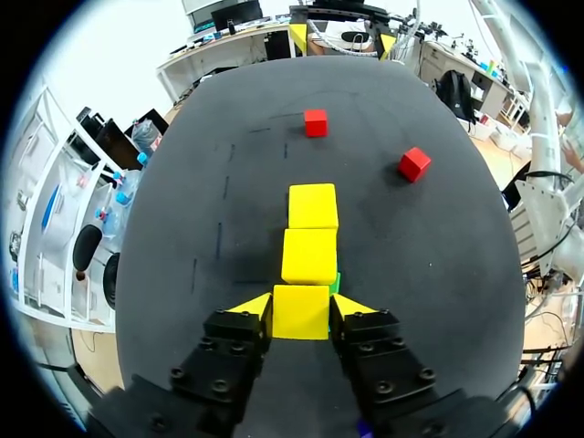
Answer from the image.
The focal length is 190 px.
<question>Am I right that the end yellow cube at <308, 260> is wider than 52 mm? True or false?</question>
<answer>False</answer>
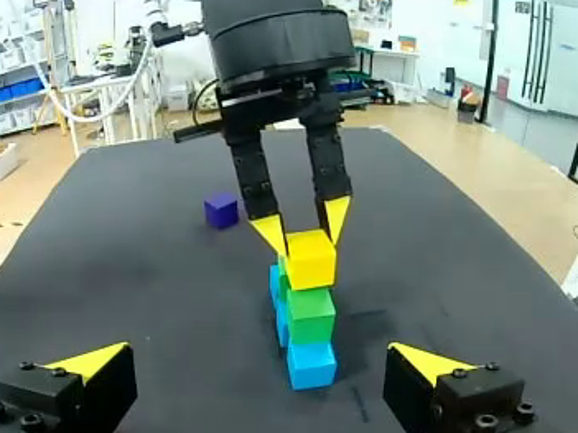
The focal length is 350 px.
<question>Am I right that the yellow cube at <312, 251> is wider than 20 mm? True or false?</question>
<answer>True</answer>
